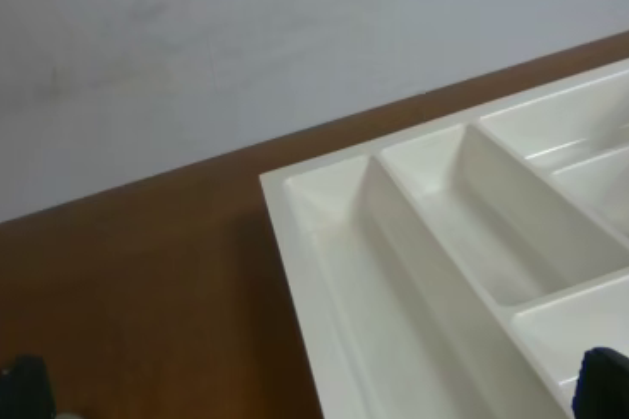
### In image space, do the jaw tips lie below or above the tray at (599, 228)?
below

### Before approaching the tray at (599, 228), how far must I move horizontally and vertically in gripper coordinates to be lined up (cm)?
15.3 centimeters to the right, 8.2 centimeters down

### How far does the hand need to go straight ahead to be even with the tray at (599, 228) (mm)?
190 millimeters

